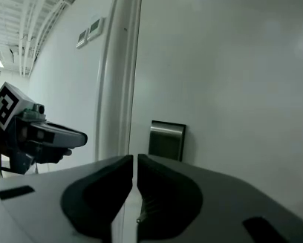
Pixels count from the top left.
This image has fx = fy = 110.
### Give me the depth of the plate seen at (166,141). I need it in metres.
0.221

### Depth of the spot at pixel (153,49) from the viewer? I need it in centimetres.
22.9

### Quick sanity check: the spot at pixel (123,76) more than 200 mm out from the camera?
yes

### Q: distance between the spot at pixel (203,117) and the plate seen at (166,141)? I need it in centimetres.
8.0

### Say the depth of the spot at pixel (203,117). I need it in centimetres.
19.4

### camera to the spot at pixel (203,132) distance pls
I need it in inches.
7.7

